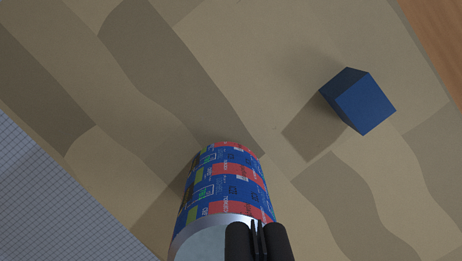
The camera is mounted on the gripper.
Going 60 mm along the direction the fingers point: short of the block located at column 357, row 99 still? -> yes
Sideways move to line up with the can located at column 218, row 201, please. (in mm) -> 14 mm to the left
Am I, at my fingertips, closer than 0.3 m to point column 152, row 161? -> yes
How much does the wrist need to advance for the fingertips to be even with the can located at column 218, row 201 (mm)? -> 71 mm
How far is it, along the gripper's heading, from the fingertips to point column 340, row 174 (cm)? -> 17.8 cm
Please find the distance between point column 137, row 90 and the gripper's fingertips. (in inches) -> 7.7 in
